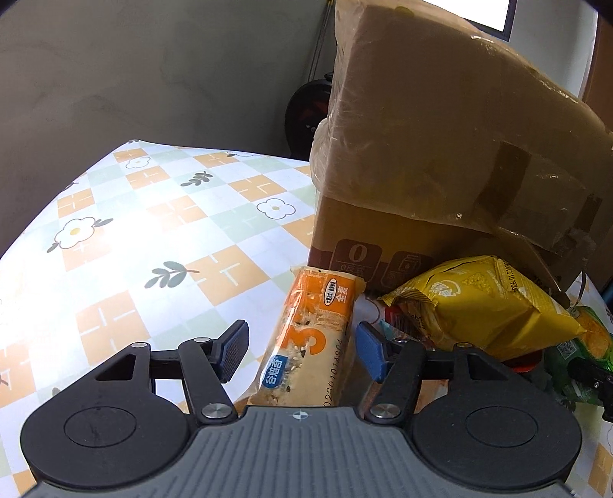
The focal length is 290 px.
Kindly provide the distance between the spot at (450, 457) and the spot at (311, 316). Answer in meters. 0.121 meters
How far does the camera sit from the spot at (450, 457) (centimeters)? 4.1 centimeters
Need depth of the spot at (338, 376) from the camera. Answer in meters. 0.136 meters
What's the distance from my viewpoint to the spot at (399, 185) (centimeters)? 17.5 centimeters
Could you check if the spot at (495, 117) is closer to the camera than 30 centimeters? yes
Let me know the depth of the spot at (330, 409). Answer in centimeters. 6.1 centimeters
